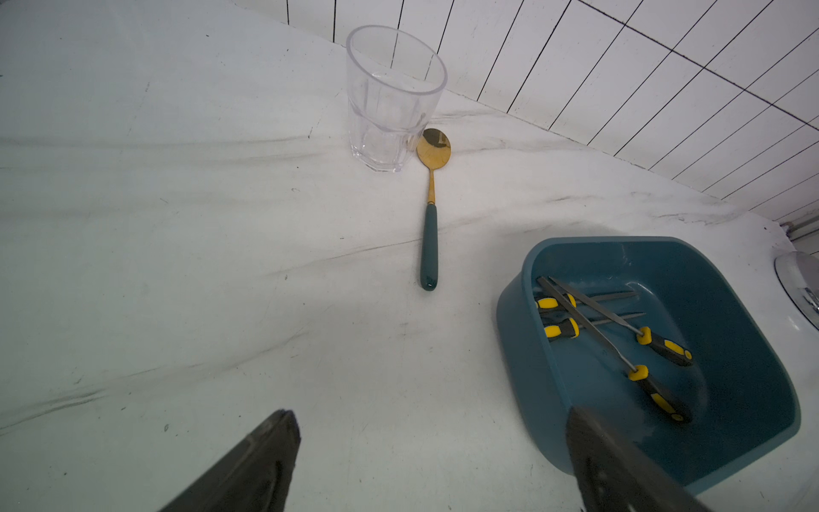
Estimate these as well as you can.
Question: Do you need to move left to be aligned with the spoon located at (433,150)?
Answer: No.

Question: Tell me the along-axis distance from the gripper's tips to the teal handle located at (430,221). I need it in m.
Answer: 0.192m.

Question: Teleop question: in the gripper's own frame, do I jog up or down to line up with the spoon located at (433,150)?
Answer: Up.

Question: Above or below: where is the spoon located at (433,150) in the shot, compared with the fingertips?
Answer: Above.

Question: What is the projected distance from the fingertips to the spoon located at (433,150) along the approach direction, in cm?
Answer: 26.0cm.

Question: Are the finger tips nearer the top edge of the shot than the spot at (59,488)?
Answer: Yes.

